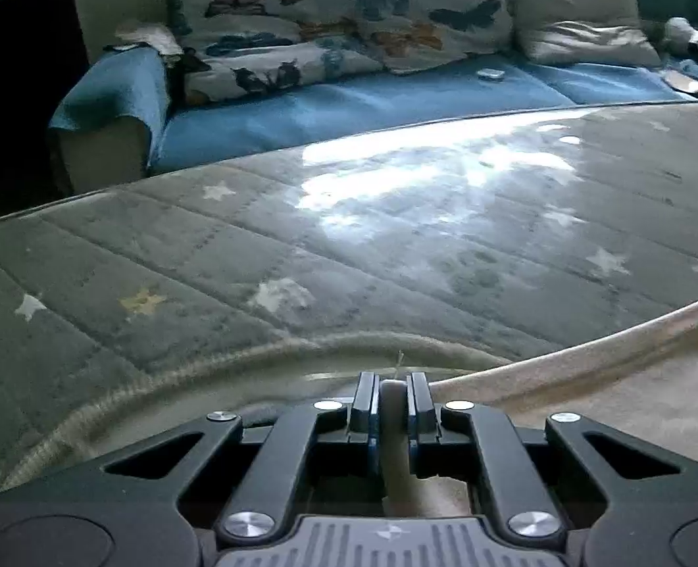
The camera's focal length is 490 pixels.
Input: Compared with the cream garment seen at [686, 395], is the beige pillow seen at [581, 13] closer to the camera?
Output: No.
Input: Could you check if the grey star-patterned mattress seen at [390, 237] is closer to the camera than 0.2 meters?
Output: No.
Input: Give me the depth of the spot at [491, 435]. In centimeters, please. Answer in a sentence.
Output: Relative to the camera, the spot at [491, 435] sits at a depth of 9.3 centimeters.
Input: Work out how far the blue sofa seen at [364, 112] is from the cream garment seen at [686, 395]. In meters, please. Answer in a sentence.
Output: In the real scene, the blue sofa seen at [364, 112] and the cream garment seen at [686, 395] are separated by 1.107 meters, point to point.
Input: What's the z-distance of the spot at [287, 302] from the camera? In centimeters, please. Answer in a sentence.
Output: The spot at [287, 302] lies at roughly 24.7 centimeters from the camera.
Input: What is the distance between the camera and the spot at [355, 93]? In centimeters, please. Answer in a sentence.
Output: In camera coordinates, the spot at [355, 93] has a depth of 126.7 centimeters.
